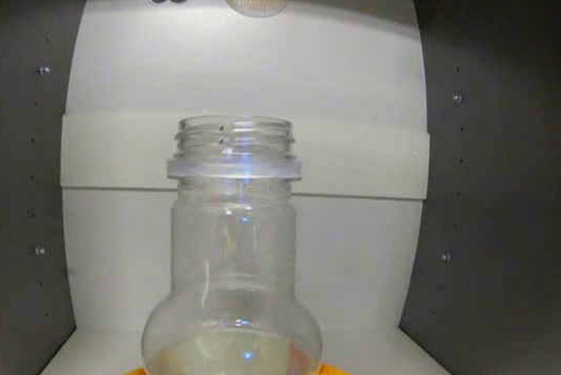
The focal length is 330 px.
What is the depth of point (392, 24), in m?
0.273
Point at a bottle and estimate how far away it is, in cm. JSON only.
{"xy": [232, 343], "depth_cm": 8.5}
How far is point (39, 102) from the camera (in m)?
0.213
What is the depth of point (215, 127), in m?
0.087
